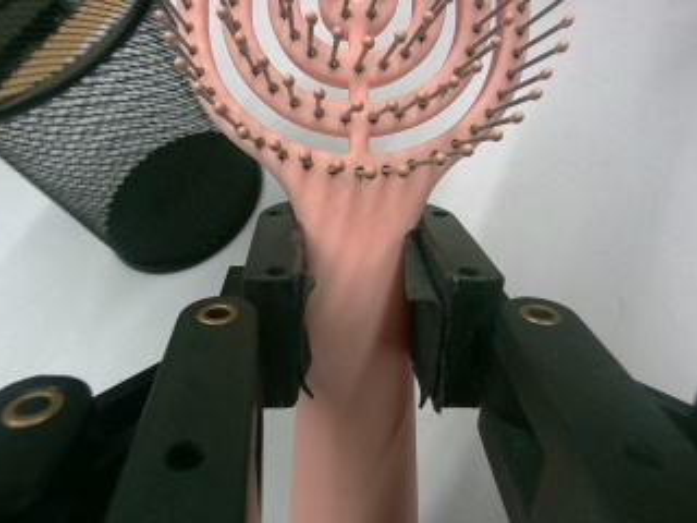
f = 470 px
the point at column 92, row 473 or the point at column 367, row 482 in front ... The point at column 92, row 473
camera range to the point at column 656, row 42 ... 8.4in
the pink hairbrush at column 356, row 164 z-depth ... 3.6in
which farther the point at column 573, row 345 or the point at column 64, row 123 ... The point at column 64, row 123
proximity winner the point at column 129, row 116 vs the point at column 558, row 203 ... The point at column 129, row 116
